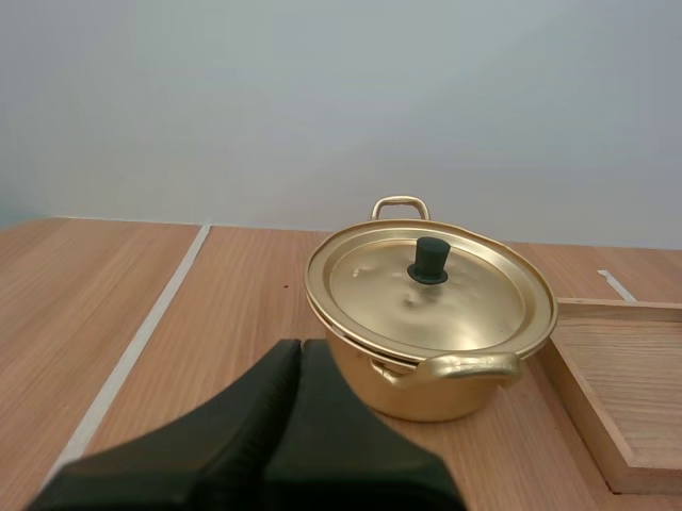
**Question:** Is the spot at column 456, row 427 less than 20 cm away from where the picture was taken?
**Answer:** no

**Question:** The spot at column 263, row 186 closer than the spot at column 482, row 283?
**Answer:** no

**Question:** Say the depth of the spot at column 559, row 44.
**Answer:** 39.1 cm

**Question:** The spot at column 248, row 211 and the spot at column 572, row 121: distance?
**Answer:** 36.5 cm

